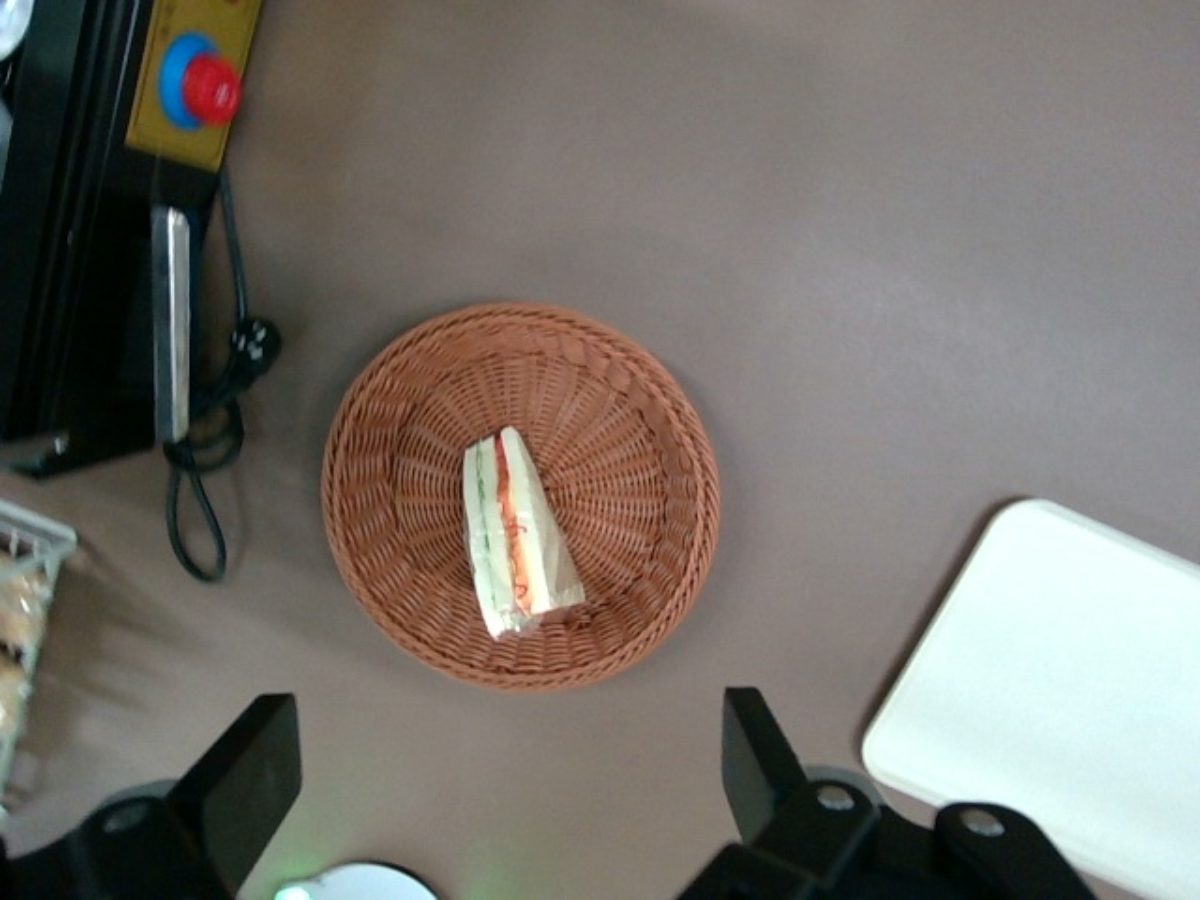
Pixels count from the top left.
1. How wide should I open the fingers to get around the basket in metres? Answer in a sentence.
The real-world width of the basket is close to 0.292 metres.
2. How much distance separates the camera from the basket in metres? Answer in a sentence.
The depth of the basket is 0.565 metres.
